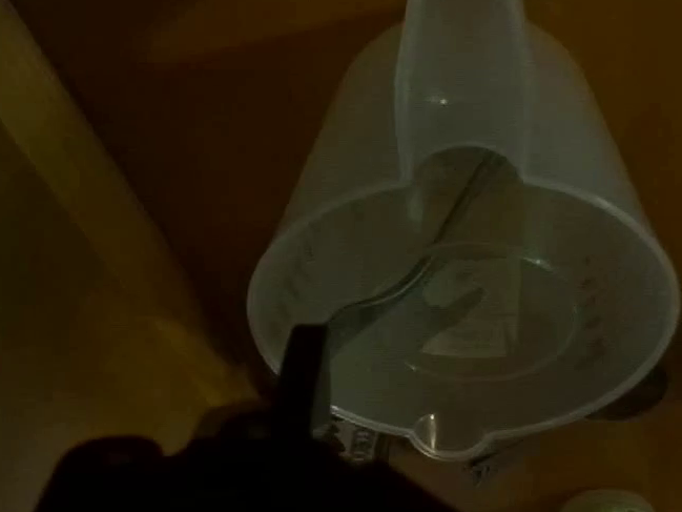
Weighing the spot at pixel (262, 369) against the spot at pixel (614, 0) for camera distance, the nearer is the spot at pixel (614, 0).
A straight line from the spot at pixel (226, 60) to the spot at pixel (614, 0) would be 15.4 cm long.
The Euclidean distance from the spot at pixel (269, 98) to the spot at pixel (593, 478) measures 34.8 cm.
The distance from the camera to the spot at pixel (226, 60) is 32.0 cm.
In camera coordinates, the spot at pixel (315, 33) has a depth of 30.6 cm.
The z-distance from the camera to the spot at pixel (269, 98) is 33.1 cm.
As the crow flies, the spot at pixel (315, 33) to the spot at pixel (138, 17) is 7.1 cm.
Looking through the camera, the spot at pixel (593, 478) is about 51.2 cm away.
